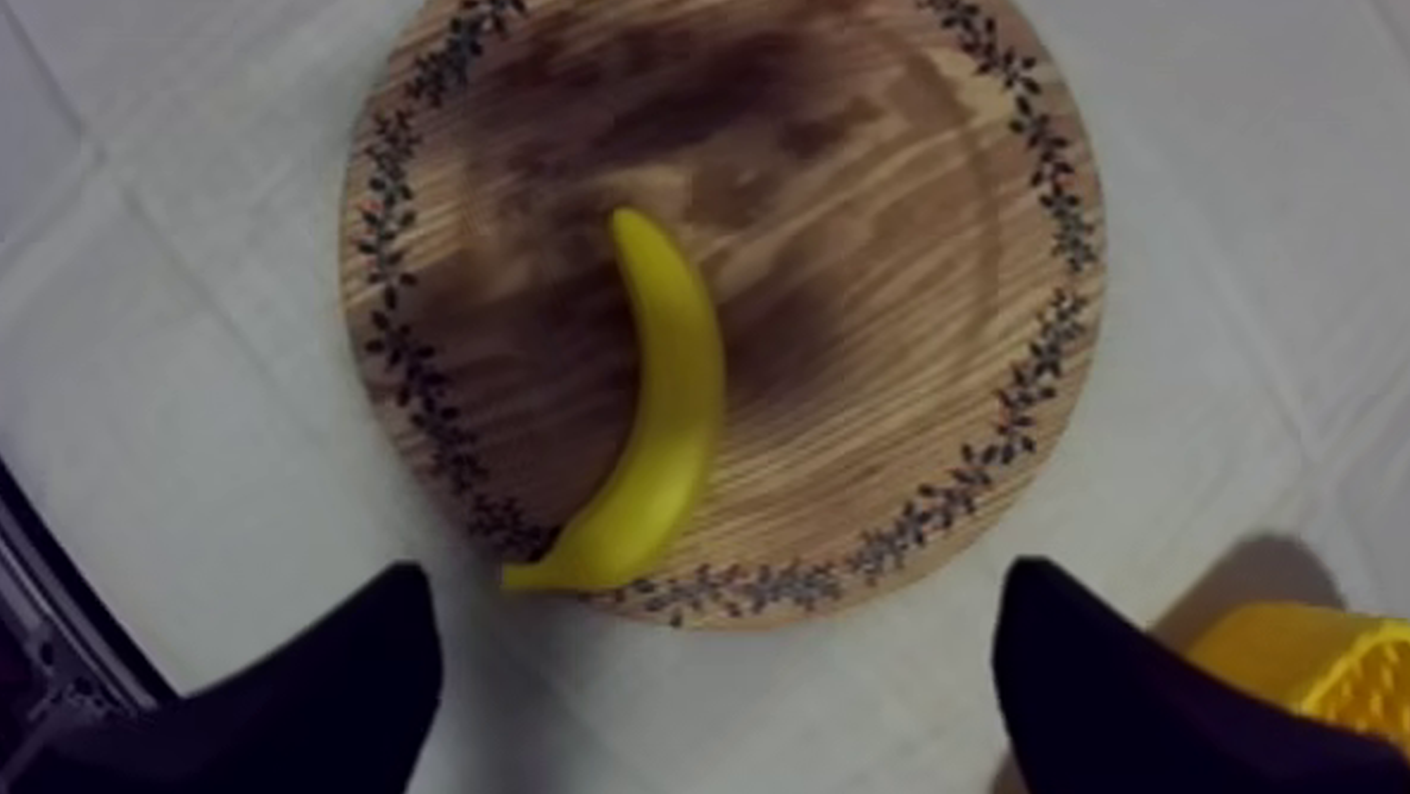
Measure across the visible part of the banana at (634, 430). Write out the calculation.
Actual span ≈ 12.3 cm
Edges: (585, 591), (687, 259)
Span in the image = √((687 − 585)² + (591 − 259)²) = 347 px
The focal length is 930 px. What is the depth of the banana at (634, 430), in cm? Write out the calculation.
Depth = focal length × actual span ÷ span in the image = 930 × 12.3 ÷ 347 = 33.0 cm
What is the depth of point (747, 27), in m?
0.34
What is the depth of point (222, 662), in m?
0.33
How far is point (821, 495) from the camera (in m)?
0.36
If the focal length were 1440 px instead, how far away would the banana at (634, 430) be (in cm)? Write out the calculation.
Depth = focal length × actual span ÷ span in the image = 1440 × 12.3 ÷ 347 = 51.0 cm
